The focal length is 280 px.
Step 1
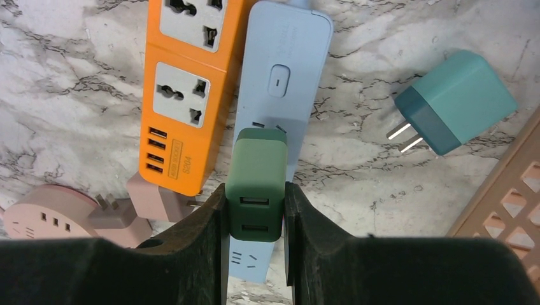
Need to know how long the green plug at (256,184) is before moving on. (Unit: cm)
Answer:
approx. 6 cm
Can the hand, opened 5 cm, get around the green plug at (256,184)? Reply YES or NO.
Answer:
YES
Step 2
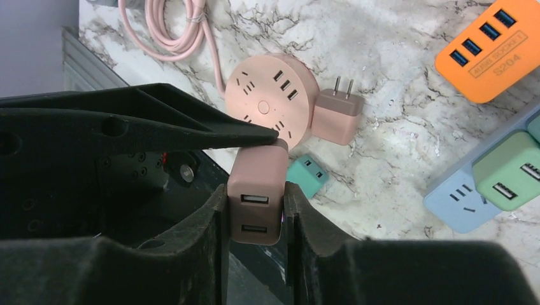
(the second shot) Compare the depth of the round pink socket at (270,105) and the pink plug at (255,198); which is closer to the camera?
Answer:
the pink plug
